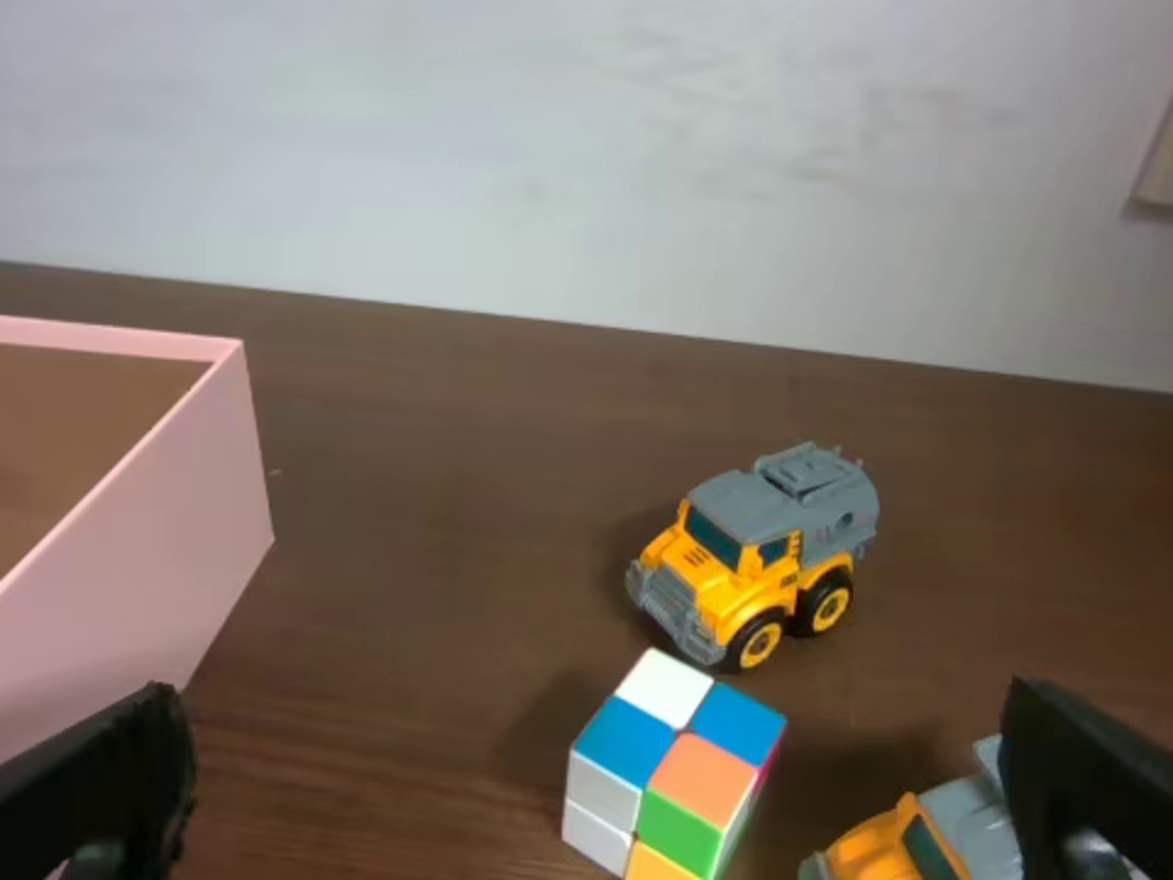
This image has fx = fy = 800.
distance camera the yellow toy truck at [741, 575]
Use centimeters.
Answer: Roughly 30.2 cm.
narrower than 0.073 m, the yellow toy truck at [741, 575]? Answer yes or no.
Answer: No.
